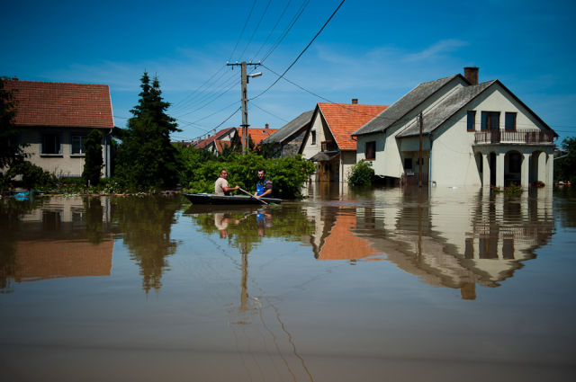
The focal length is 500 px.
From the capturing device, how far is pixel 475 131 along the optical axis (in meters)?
37.2

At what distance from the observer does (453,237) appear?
10.4m

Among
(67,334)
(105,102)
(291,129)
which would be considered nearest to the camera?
(67,334)

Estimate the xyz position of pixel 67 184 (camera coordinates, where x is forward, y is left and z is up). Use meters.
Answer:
(29.92, 13.14, 0.37)

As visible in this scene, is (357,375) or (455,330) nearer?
(357,375)

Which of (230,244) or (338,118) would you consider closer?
(230,244)

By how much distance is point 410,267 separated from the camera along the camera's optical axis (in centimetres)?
735

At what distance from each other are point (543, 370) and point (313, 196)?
73.9 ft

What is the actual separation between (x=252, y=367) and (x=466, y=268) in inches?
174

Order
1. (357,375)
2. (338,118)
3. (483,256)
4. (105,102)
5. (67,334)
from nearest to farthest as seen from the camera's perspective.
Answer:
(357,375) < (67,334) < (483,256) < (105,102) < (338,118)

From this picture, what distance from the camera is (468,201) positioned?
21.6 m

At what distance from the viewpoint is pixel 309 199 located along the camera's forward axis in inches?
902

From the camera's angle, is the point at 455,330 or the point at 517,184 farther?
the point at 517,184

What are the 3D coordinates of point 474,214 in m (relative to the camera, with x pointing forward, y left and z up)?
(15.77, -5.85, -0.73)

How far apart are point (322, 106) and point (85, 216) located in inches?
1412

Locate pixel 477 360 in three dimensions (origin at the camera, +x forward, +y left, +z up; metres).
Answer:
(3.96, -1.49, -1.34)

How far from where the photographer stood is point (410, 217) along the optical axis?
1460cm

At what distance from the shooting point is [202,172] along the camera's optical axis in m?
21.6

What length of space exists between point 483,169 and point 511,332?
114 feet

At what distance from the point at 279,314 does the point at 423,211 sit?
496 inches

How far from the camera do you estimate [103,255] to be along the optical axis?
8.31 meters

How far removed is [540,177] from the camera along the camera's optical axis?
123ft

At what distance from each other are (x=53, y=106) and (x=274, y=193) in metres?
20.1
